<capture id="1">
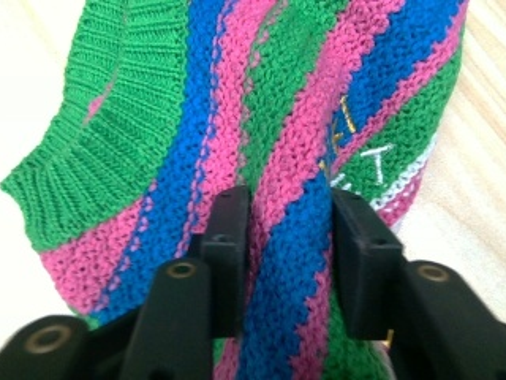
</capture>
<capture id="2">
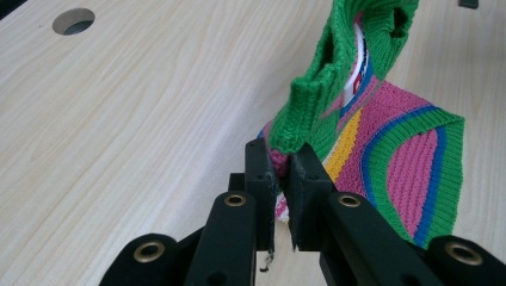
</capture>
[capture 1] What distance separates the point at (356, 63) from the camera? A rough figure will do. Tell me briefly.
Maybe 98 millimetres.
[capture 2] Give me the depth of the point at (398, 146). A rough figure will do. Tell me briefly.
Close to 224 millimetres.
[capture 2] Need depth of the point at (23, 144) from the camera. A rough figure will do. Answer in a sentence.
It's about 234 millimetres away.
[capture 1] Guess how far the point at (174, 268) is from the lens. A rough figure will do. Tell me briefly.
Approximately 66 millimetres.
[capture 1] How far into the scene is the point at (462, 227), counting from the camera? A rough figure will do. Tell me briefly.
Somewhere near 120 millimetres.
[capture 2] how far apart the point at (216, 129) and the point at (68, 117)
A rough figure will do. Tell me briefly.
About 144 millimetres, straight-line.
